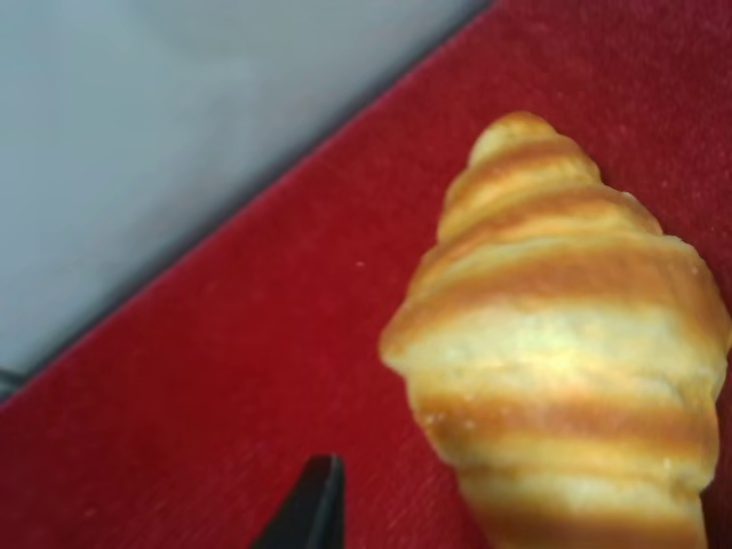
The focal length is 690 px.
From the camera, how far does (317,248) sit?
8.65 inches

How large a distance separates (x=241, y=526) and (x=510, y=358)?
93 millimetres

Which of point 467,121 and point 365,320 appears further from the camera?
point 467,121

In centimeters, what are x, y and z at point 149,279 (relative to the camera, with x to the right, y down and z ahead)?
(-7.9, -0.2, 23.5)

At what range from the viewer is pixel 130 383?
21.1cm

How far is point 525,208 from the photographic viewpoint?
17.3 centimetres

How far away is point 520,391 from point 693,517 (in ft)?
0.148

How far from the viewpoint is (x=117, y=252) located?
0.222 meters

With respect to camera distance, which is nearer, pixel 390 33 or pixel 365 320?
pixel 365 320

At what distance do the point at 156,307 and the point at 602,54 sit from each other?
16.9 cm

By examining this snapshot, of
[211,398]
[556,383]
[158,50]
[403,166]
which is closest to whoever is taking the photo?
[556,383]

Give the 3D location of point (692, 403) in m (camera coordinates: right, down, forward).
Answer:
(0.068, 0.026, 0.155)

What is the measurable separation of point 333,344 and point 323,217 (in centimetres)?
4.3

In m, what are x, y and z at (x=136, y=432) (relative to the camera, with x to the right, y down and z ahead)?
(-0.073, 0.044, 0.206)

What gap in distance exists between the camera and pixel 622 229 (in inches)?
6.64

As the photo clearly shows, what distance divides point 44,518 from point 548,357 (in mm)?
152

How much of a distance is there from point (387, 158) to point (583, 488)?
4.89 inches

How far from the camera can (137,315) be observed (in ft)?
0.720

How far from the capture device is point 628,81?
23.0 centimetres

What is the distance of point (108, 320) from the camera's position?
0.220m

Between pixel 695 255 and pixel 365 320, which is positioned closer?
pixel 695 255

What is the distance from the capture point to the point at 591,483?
148 millimetres

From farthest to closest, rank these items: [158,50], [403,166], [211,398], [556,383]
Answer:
[403,166] > [211,398] > [158,50] > [556,383]
